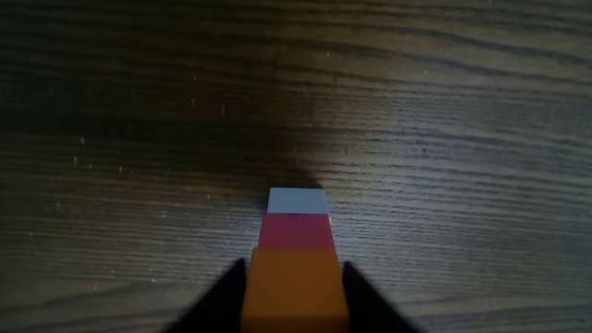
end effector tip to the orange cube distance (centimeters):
3
